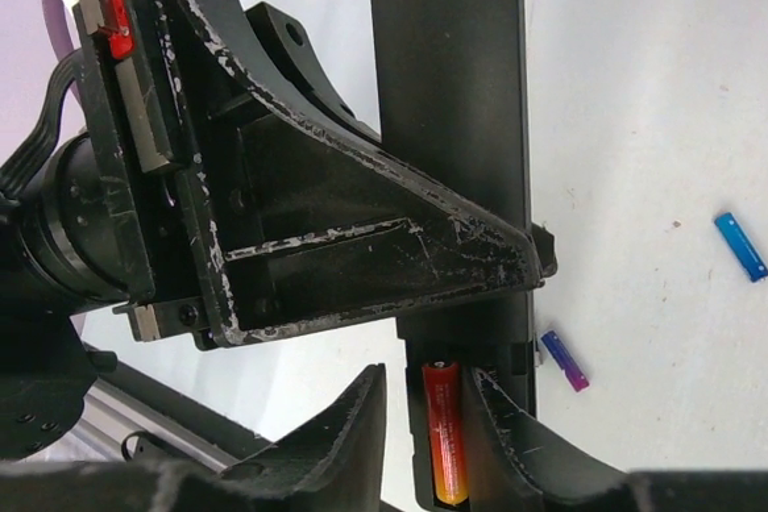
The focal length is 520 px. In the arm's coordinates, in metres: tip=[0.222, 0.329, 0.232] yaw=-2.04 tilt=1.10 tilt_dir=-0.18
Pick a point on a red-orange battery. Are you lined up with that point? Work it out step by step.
Red-orange battery: pixel (445, 441)
Where the gripper would land if it went straight down: (423, 376)
Gap right in the picture ≈ 0.005 m
Gap up in the picture ≈ -0.020 m
Picture right, in the arm's axes = (cos(yaw), sin(yaw)) = (cos(-2.04), sin(-2.04)) = (-0.452, -0.892)
Picture up, in the arm's axes = (-sin(yaw), cos(yaw)) = (0.892, -0.452)
Move = gap right × picture right + gap up × picture up = 0.005 × (-0.452, -0.892) + (-0.020) × (0.892, -0.452) = (-0.020, 0.005) m
New position = tip + move = (0.222, 0.329) + (-0.020, 0.005) = (0.202, 0.334) m
Distance to move = √((-0.020)² + 0.005²) = 0.021 m
Lined up (within 0.02 m)? 0.021 ≥ 0.02, so no
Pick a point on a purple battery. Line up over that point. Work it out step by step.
Purple battery: pixel (565, 362)
Where the gripper would land if it went straight down: (423, 376)
Gap right in the picture ≈ -0.012 m, after correcting for the viewing angle (in raw pixels, the point is right of the landing spot)
Gap up in the picture ≈ 0.012 m
Picture right, in the arm's axes = (cos(yaw), sin(yaw)) = (cos(-2.04), sin(-2.04)) = (-0.452, -0.892)
Picture up, in the arm's axes = (-sin(yaw), cos(yaw)) = (0.892, -0.452)
Move = gap right × picture right + gap up × picture up = -0.012 × (-0.452, -0.892) + 0.012 × (0.892, -0.452) = (0.016, 0.005) m
New position = tip + move = (0.222, 0.329) + (0.016, 0.005) = (0.238, 0.334) m
Distance to move = √(0.016² + 0.005²) = 0.017 m
Lined up already (within 0.02 m)? 0.017 < 0.02, so yes
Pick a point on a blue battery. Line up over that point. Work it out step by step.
Blue battery: pixel (742, 246)
Where the gripper would land if it went straight down: (423, 376)
Gap right in the picture ≈ 0.094 m
Gap up in the picture ≈ 0.076 m
Picture right, in the arm's axes = (cos(yaw), sin(yaw)) = (cos(-2.04), sin(-2.04)) = (-0.452, -0.892)
Picture up, in the arm's axes = (-sin(yaw), cos(yaw)) = (0.892, -0.452)
Move = gap right × picture right + gap up × picture up = 0.094 × (-0.452, -0.892) + 0.076 × (0.892, -0.452) = (0.025, -0.118) m
New position = tip + move = (0.222, 0.329) + (0.025, -0.118) = (0.247, 0.211) m
Distance to move = √(0.025² + (-0.118)²) = 0.121 m
Lined up already (within 0.02 m)? 0.121 ≥ 0.02, so no
